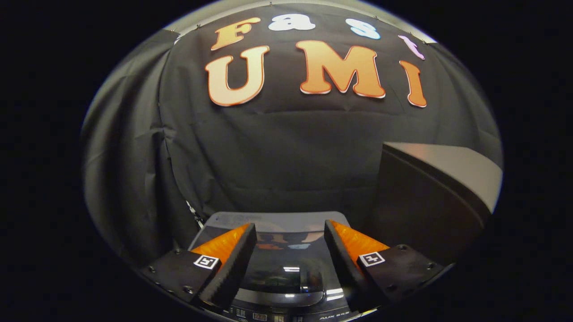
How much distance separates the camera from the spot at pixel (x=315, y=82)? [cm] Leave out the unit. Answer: 46.8
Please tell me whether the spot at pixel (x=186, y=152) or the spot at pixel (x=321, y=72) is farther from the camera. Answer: spot at pixel (x=186, y=152)
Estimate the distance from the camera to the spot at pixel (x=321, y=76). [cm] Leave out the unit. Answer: 45.6
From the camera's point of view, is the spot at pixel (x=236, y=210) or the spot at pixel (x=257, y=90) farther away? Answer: spot at pixel (x=236, y=210)
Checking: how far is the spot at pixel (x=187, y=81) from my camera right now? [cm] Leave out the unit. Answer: 49.7
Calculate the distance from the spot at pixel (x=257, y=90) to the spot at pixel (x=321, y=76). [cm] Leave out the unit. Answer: 26.3
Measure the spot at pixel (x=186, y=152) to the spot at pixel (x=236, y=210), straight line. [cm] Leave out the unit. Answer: 47.2
